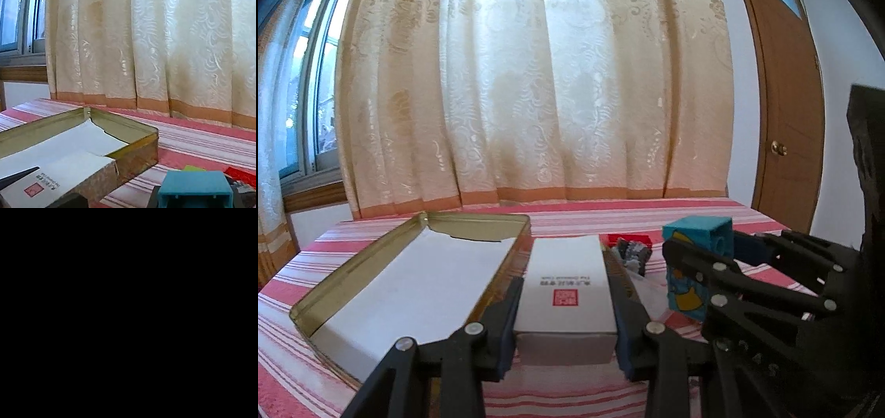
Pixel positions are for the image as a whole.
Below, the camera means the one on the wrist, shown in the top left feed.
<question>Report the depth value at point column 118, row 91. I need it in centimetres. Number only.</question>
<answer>61.8</answer>
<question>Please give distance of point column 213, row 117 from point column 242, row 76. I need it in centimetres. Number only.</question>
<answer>11.8</answer>
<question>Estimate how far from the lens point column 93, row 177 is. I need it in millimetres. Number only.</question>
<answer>139</answer>
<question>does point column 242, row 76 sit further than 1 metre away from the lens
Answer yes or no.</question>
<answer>No.</answer>
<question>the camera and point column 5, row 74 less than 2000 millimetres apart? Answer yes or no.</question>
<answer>Yes.</answer>
